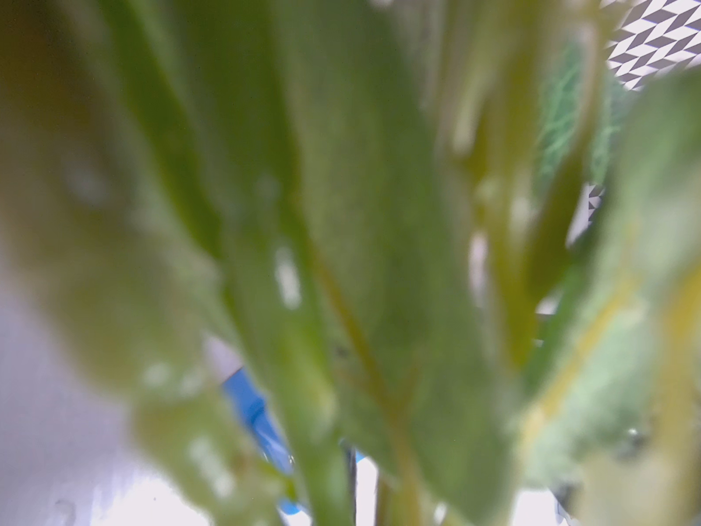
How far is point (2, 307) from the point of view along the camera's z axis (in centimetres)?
7.5

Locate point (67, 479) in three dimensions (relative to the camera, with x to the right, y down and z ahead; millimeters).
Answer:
(-85, 61, 83)

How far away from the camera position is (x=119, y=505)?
0.301ft

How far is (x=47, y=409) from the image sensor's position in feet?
0.26

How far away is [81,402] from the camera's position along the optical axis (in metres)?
0.09

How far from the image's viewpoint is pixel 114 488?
3.58 inches

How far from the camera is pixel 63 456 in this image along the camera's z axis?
0.08 metres

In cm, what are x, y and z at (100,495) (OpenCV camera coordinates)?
(-8.0, 6.9, 8.8)

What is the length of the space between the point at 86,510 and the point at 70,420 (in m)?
0.03

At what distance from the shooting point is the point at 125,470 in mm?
93

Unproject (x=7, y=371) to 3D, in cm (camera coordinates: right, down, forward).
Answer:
(-9.3, 2.7, 7.5)

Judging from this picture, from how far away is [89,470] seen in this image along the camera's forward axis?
86 mm

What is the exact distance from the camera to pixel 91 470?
0.09 metres
